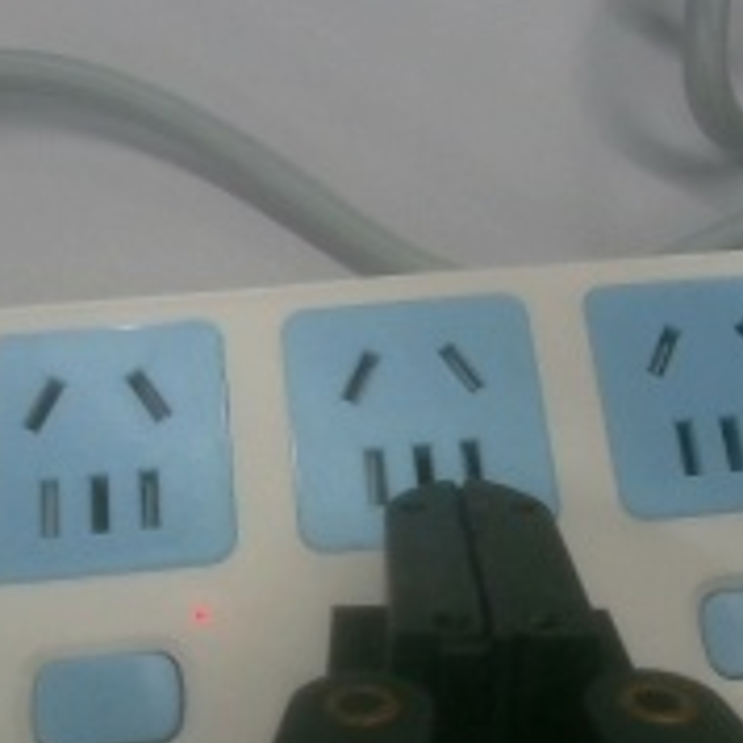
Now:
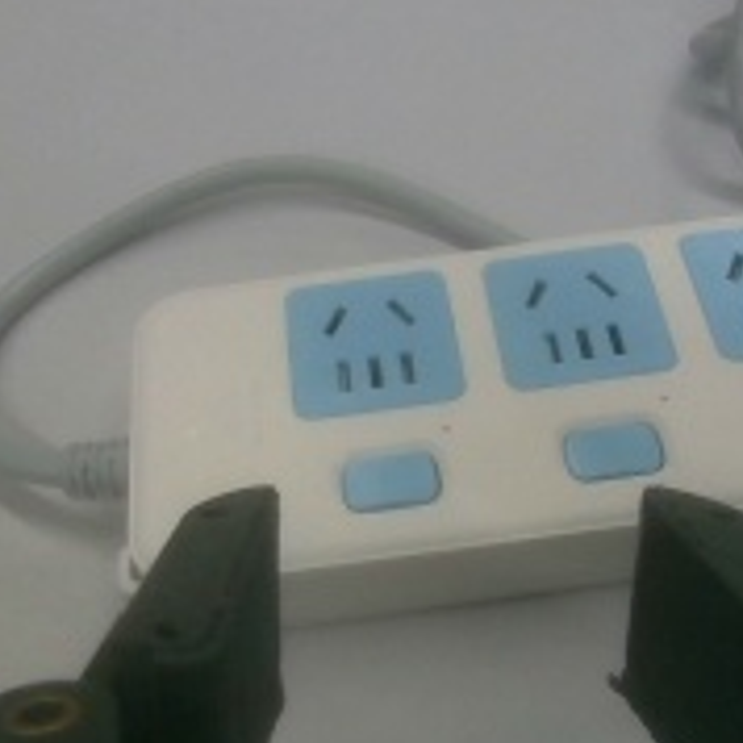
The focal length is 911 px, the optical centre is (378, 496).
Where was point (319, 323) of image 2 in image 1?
[19, 406]
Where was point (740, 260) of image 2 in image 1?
[670, 339]
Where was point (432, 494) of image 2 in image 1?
[168, 729]
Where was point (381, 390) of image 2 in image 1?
[106, 537]
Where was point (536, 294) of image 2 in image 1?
[361, 376]
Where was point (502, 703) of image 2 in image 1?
out of view
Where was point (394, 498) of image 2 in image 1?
[110, 734]
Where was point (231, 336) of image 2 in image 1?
out of view
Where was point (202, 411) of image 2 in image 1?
out of view
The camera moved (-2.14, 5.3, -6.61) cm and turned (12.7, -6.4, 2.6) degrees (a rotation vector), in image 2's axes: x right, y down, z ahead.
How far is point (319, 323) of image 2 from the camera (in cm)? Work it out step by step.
Match in image 1: (19, 406)
Lens distortion: small
With the camera's turn undone = (19, 406) rotated by (-12.7, 6.4, -2.6) degrees = (132, 622)
Shift in y = 622 - 323 = 299 px
Pixels from centre = 622 - 496 = 126 px
Depth = (focal length · move down - pixels from centre · move ahead) / shift = (911 · 5.3 - 126 · (-6.61)) / 299 = (4828.3 - (-832.86)) / 299 = 5661.16 / 299 = 18.9 cm
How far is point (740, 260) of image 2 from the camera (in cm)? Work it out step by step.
Match in image 1: (670, 339)
Lens distortion: small
With the camera's turn undone = (670, 339) rotated by (-12.7, 6.4, -2.6) degrees = (779, 525)
Shift in y = 525 - 260 = 265 px
Pixels from centre = 525 - 496 = 29 px
Depth = (focal length · move down - pixels from centre · move ahead) / shift = (911 · 5.3 - 29 · (-6.61)) / 265 = (4828.3 - (-191.69)) / 265 = 5019.99 / 265 = 18.9 cm
